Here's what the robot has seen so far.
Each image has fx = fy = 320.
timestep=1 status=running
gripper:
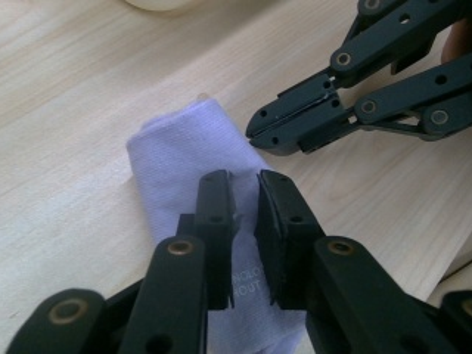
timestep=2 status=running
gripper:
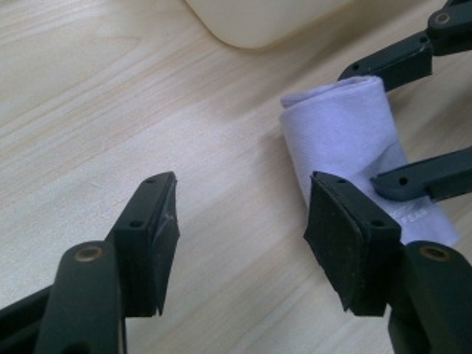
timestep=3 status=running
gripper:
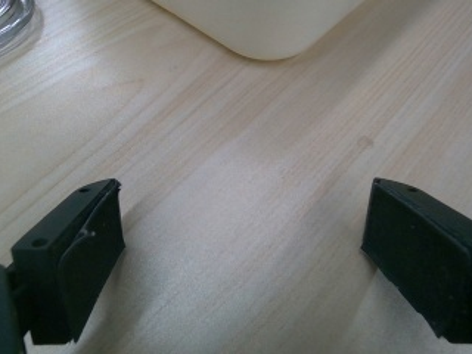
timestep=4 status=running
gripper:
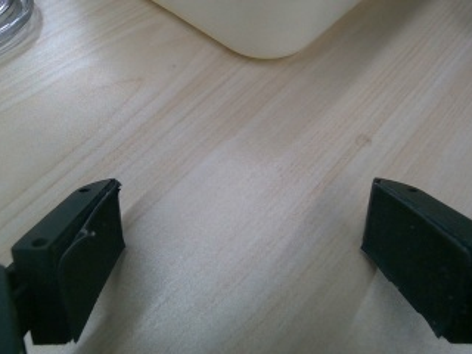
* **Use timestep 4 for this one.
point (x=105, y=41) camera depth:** 0.142 metres
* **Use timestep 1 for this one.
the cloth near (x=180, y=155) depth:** 0.099 metres
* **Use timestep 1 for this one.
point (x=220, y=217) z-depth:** 0.078 metres
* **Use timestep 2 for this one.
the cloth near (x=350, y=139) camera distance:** 0.137 metres
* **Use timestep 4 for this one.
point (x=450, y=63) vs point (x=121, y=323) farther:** point (x=450, y=63)
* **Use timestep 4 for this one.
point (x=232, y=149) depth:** 0.119 metres
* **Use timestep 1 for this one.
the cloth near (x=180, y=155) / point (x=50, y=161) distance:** 0.067 metres
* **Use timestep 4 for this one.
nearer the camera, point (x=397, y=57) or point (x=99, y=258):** point (x=99, y=258)
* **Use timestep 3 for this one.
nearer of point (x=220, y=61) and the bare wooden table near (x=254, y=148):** the bare wooden table near (x=254, y=148)
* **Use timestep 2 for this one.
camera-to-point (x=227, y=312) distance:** 0.138 metres
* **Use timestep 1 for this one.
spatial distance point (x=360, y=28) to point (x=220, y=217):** 0.106 metres
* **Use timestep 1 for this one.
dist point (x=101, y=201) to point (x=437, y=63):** 0.225 metres
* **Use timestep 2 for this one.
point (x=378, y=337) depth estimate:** 0.151 metres
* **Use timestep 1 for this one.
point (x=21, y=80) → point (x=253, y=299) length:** 0.132 metres
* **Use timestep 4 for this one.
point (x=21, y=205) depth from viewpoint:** 0.102 metres
